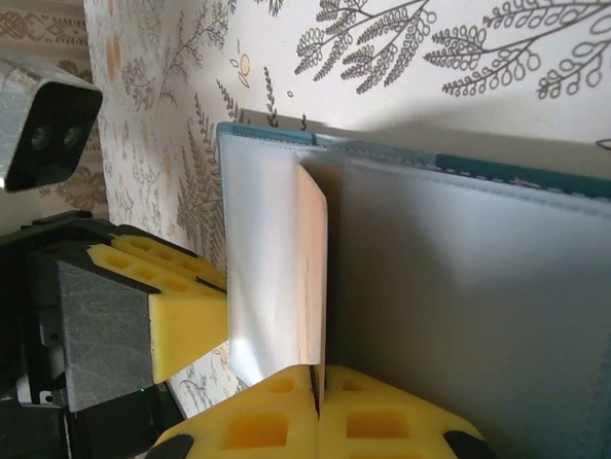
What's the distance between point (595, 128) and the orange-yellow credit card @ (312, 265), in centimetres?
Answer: My estimate is 6.2 cm.
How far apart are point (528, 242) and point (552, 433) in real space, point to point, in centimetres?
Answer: About 3.0 cm.
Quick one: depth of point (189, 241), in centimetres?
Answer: 23.5 cm from the camera.
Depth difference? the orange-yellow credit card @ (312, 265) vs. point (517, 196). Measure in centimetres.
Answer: The gap is 3.6 cm.
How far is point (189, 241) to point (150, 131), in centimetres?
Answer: Approximately 9.5 cm.
